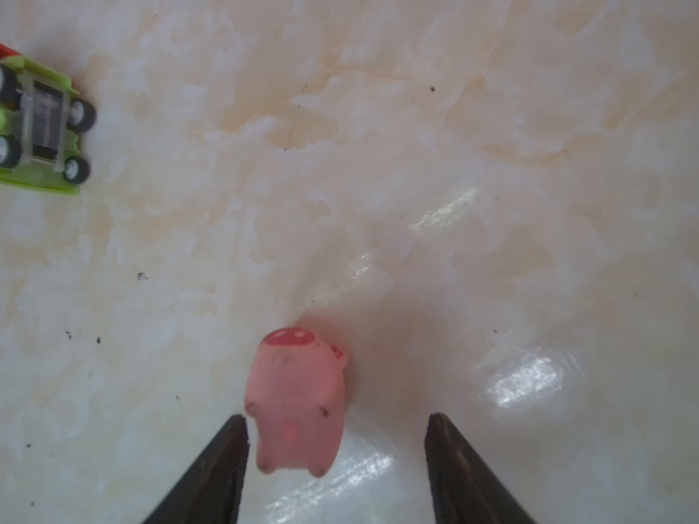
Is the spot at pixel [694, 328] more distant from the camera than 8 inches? no
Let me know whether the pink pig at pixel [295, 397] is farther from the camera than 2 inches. yes
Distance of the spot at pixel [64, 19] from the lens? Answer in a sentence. I'd say 5.2 inches.
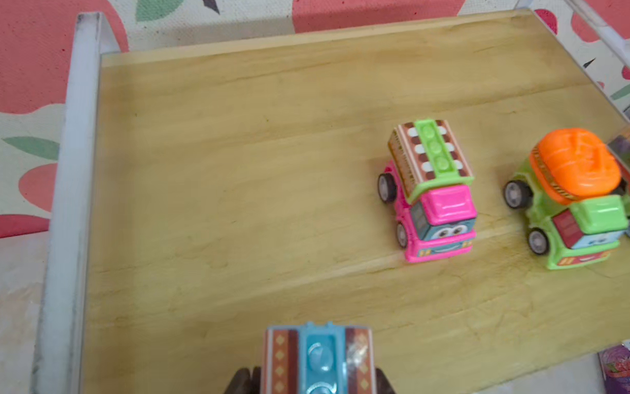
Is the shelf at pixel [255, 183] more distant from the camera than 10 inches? no
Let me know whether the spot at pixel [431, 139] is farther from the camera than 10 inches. no
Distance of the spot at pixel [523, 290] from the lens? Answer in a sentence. I'd say 5.9 inches.
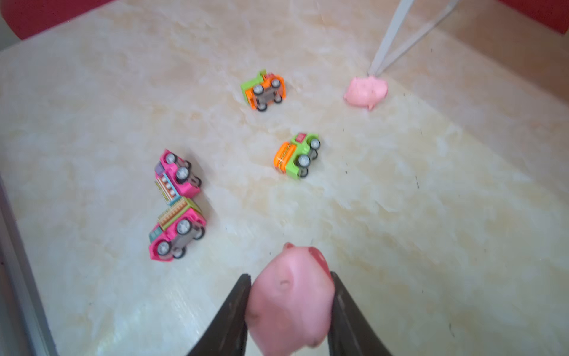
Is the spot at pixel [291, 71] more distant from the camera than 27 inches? no
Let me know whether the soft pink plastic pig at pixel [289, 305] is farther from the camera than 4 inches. no
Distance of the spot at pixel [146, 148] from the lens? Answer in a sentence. I'd say 9.3 inches.
